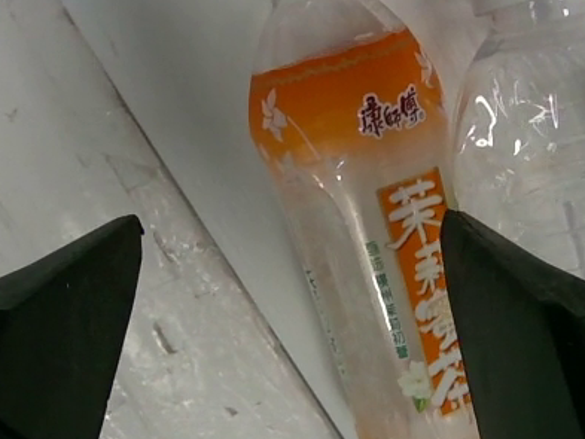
Robot self-check: advance 1 cm in gripper direction; still short of the orange tea bottle at pixel (346,176)? Answer in JSON. -> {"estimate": true}
Which way, and how far, should the hand shift sideways to be centered on the orange tea bottle at pixel (346,176)? Give it in centimetres. Answer in JSON. Count right as positive. -> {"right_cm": 1.6}
